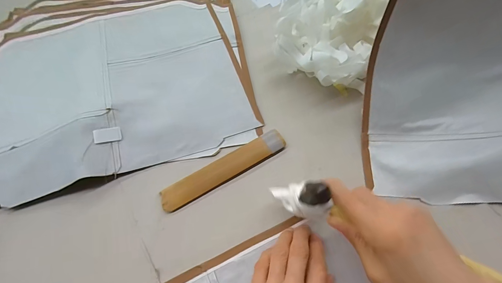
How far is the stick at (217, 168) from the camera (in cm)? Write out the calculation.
Edges: (161, 204), (282, 136)
Physical size ≈ 17.9 cm
Size in pixels = √((282 - 161)² + (204 - 136)²) = 139 px
Focal length ≈ 260 px
Depth = focal length × physical size / size in pixels = 260 × 17.9 / 139 = 33.5 cm
